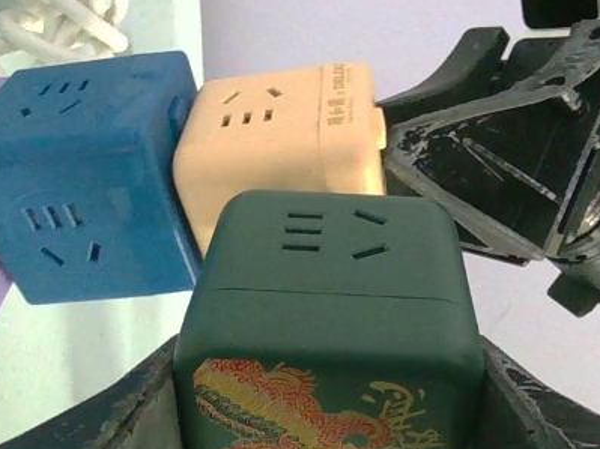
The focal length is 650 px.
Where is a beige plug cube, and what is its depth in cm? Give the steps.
Location: (287, 129)
Edge pixels: (174, 179), (379, 109)
Size in the image = √((379 - 174)² + (179 - 109)²) = 217 px
True size ≈ 6.4 cm
Distance = focal length × true size / size in the image = 650 × 6.4 / 217 = 19.2 cm
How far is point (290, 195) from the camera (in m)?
0.148
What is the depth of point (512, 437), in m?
0.095
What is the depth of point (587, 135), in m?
0.242
